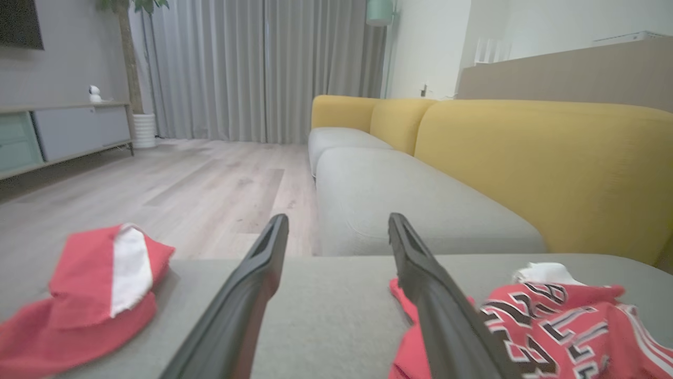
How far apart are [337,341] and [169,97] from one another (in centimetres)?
399.0

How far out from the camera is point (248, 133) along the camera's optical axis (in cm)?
354.5

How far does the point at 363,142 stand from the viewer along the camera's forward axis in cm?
172.9

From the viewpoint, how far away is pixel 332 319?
0.303 m

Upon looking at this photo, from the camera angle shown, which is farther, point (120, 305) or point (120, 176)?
point (120, 176)

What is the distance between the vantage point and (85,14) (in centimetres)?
212.1

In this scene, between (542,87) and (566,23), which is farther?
(566,23)

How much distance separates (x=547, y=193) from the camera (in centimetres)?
72.0

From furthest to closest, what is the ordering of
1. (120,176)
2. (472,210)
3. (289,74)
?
(289,74)
(120,176)
(472,210)

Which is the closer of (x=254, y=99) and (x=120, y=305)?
(x=120, y=305)

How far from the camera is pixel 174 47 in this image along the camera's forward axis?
120.81 inches

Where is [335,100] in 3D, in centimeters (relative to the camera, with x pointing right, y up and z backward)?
(-2.6, 106.6, -269.1)

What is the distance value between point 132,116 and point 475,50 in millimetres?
2957

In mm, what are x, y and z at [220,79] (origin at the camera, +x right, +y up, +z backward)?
(-1512, 1578, -3257)

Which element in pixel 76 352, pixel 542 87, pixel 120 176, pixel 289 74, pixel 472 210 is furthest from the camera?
pixel 289 74

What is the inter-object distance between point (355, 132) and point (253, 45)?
6.600ft

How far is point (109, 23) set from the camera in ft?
7.905

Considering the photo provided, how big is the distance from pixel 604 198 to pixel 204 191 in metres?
1.891

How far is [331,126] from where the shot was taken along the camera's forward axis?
8.996 ft

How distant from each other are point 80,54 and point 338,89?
2.656 meters

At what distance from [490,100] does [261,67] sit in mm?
3008

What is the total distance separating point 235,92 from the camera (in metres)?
3.336

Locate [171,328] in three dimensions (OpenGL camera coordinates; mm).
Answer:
(-186, -142, -281)
